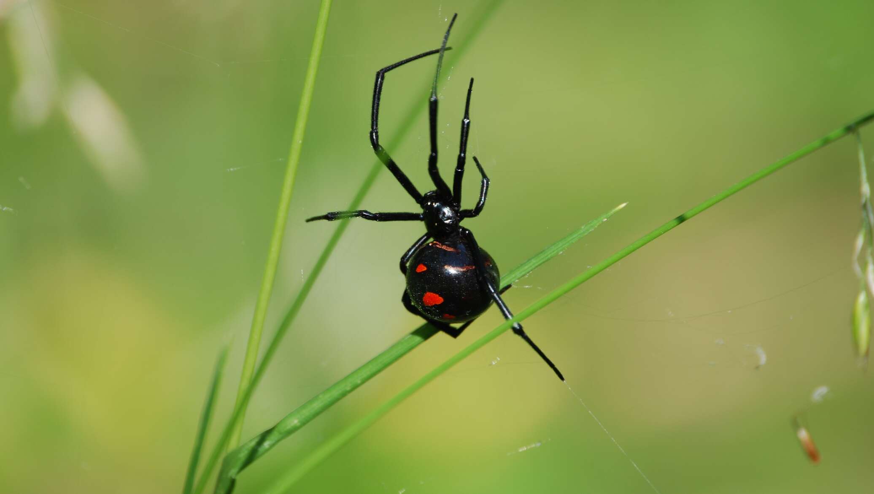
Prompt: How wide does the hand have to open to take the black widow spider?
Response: 16 millimeters

